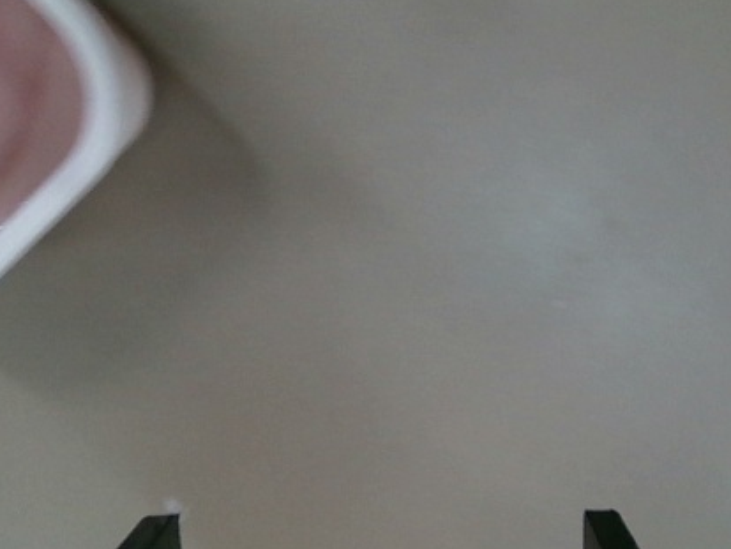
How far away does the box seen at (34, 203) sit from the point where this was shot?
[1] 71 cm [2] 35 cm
[2] 35 cm
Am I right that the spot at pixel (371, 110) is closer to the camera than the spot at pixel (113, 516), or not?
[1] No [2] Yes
[2] Yes
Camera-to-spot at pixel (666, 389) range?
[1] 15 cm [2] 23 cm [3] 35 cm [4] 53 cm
[4] 53 cm
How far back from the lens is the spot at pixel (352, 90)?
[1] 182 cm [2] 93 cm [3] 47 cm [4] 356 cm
[3] 47 cm
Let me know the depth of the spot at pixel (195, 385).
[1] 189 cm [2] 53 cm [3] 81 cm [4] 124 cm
[2] 53 cm
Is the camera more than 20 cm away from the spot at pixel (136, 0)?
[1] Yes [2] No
[1] Yes
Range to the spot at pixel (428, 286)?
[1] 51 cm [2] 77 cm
[1] 51 cm
